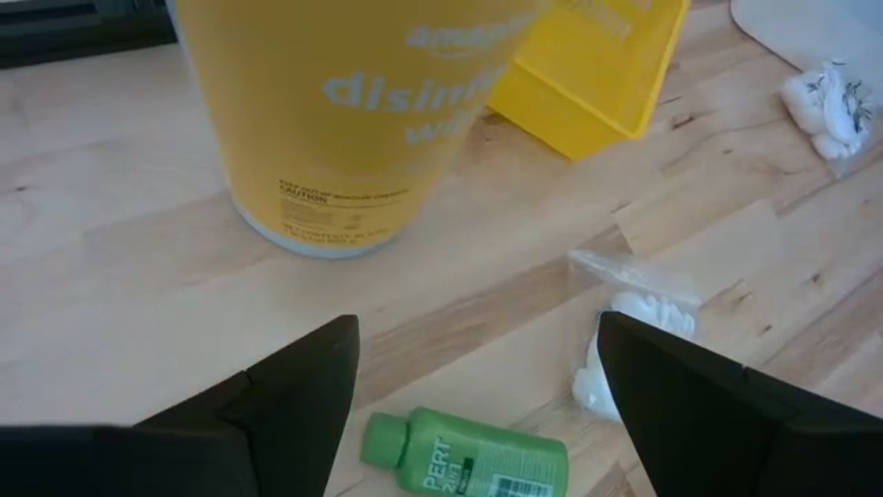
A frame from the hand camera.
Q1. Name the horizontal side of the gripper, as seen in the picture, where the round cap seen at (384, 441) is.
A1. left

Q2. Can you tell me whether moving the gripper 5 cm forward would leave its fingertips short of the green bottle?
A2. Yes.

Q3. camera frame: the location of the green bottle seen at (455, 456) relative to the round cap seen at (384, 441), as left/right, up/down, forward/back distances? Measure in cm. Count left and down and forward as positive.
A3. [-3.3, 0.7, 0.1]

